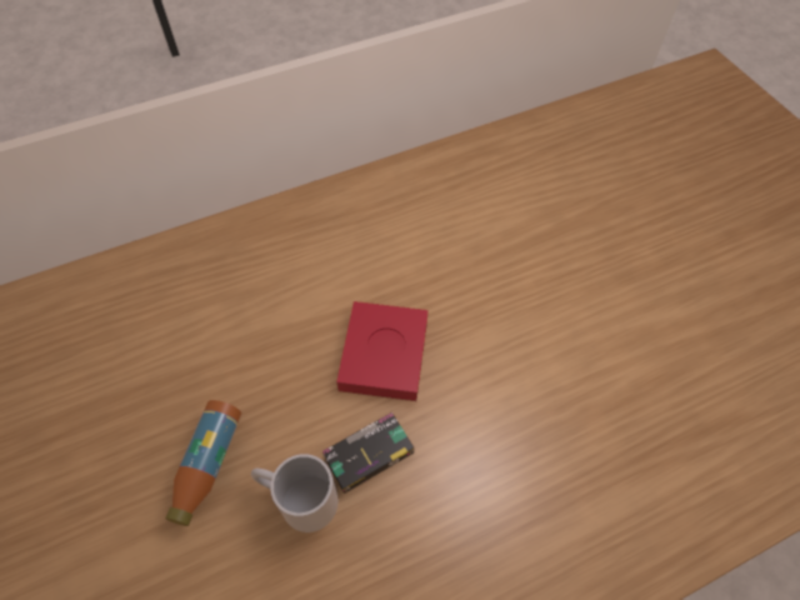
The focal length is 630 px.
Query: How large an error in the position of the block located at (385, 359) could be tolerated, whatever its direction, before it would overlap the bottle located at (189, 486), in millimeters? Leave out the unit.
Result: 133
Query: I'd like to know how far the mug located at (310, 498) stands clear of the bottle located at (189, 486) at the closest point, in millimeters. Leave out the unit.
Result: 52
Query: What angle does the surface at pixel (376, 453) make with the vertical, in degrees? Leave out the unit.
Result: 90
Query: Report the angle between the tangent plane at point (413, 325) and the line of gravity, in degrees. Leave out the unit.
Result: 90
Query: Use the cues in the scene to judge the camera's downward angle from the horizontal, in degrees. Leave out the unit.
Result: 57
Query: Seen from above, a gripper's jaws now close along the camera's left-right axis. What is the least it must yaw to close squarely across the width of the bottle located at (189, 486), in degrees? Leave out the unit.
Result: 13
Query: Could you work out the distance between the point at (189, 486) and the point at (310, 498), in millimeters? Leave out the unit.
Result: 150
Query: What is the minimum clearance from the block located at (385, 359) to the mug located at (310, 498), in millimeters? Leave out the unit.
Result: 122
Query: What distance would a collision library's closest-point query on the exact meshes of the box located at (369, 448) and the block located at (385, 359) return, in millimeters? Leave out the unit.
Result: 30
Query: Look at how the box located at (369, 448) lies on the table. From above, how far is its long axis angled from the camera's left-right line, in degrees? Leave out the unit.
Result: 31
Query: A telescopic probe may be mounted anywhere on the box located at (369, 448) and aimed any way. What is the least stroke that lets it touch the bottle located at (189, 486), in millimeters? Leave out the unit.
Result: 122
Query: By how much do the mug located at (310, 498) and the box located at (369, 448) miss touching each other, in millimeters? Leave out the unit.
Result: 7
